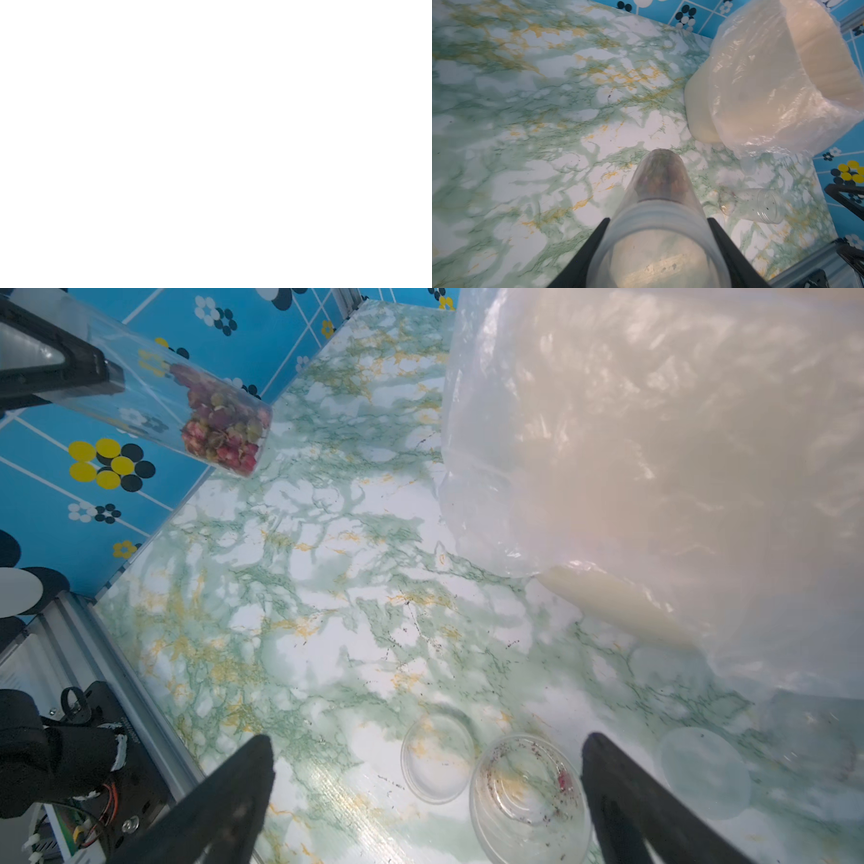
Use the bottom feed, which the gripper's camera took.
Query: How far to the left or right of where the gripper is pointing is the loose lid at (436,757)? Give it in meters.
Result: Estimate: 0.014 meters to the right.
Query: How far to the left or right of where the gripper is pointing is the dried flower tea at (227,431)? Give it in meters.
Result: Estimate: 0.143 meters to the left.
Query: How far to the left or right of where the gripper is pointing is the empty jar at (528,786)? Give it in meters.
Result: Estimate: 0.090 meters to the right.
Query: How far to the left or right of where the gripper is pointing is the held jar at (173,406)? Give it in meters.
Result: Estimate: 0.167 meters to the left.
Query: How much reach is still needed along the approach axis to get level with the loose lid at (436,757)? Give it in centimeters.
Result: Around 12.9 centimeters forward.
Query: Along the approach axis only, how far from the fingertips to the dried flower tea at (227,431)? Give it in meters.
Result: 0.190 meters in the pointing direction.
